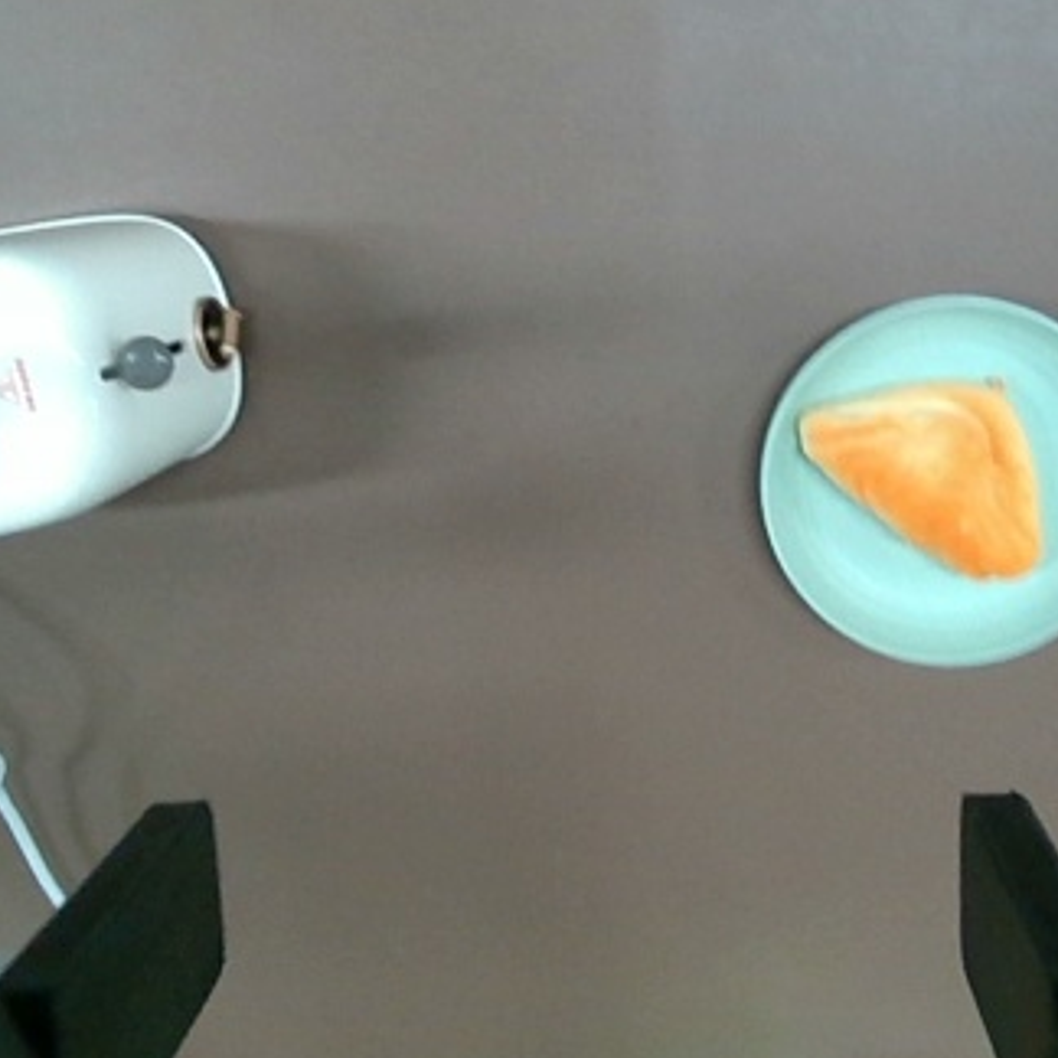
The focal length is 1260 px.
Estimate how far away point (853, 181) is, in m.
0.658
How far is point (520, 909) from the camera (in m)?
0.746
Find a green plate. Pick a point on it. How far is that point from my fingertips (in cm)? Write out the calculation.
Where the fingertips would meet: at (601, 785), depth ≈ 15.5 cm
Green plate: at (857, 576), depth ≈ 68.2 cm
Forward = object depth − fingertip depth = 68.2 − 15.5 = 52.7 cm
Right of the fingertips ≈ 10.6 cm
Down from the fingertips ≈ 6.8 cm
Straight-line distance = √(forward² + right² + down²) = √(52.7² + 10.6² + 6.8²) = 54.2 cm
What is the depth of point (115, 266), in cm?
59.0
